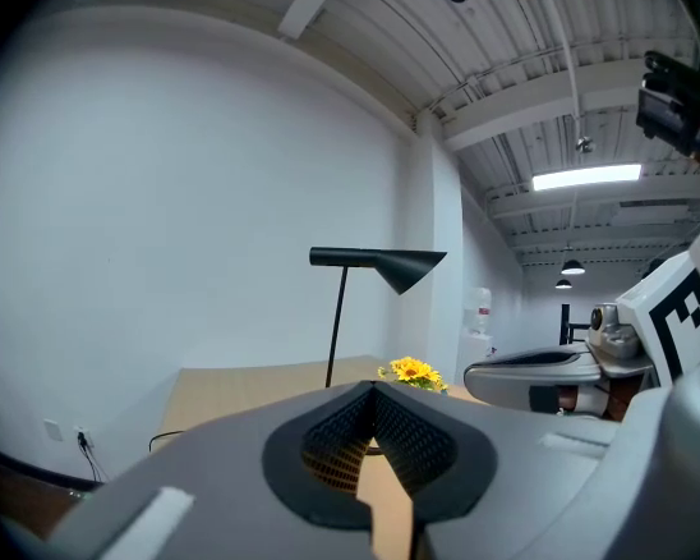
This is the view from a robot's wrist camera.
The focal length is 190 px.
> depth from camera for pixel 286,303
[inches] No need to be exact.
~35 inches
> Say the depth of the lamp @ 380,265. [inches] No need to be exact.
~16 inches
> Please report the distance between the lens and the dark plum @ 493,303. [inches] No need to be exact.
I can't tell, because I don't see any dark plum.
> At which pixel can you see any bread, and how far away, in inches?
I don't see any bread in this image.
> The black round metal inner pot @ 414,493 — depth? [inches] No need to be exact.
I can't see the black round metal inner pot here.
